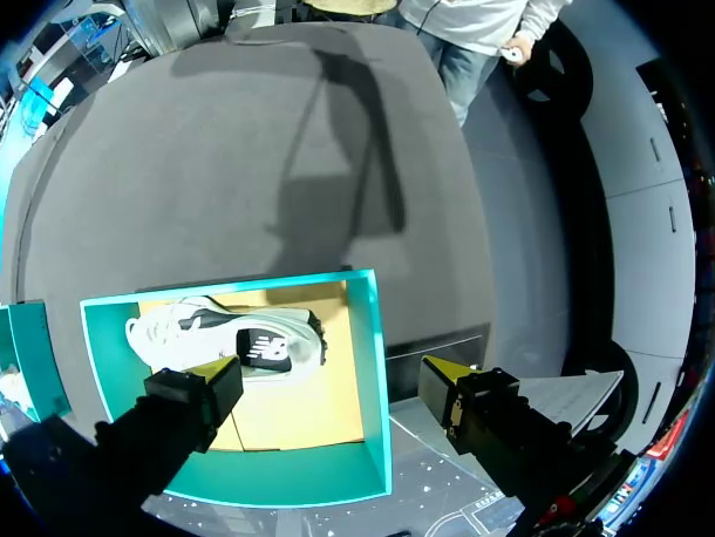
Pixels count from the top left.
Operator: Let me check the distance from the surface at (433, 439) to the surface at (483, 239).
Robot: 35.1 centimetres.
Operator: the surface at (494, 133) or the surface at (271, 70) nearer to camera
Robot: The surface at (271, 70).
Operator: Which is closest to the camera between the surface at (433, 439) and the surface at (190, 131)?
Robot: The surface at (433, 439).
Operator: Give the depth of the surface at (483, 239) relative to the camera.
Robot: 42.0 centimetres.
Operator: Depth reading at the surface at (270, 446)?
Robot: 31.9 centimetres.
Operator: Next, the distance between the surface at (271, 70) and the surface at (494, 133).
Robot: 162.3 centimetres.
